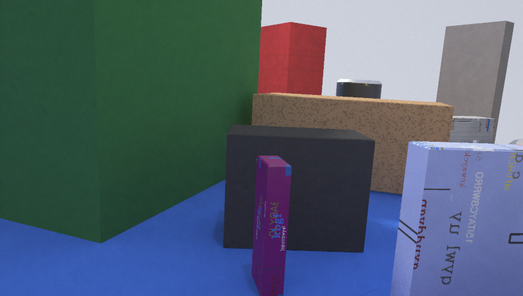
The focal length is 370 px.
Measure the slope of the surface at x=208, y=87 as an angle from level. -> approximately 90°
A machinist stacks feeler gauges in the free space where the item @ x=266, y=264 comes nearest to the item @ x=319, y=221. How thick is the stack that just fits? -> approximately 3.2 cm
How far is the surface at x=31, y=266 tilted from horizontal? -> approximately 0°
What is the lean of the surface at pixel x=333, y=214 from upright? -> approximately 0°
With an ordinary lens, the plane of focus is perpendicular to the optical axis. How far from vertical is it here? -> approximately 10°
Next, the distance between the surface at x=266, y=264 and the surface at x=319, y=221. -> approximately 7.0 cm
